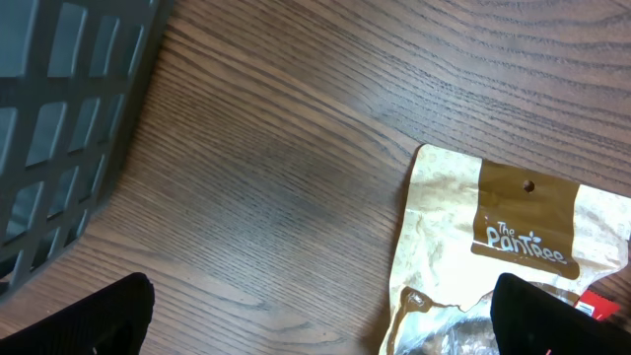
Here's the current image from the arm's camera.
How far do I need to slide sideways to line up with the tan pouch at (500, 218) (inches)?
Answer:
It's 5 inches to the right.
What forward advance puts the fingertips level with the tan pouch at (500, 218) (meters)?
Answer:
0.10 meters or so.
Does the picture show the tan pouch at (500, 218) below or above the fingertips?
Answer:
In the picture, the tan pouch at (500, 218) is above the fingertips.
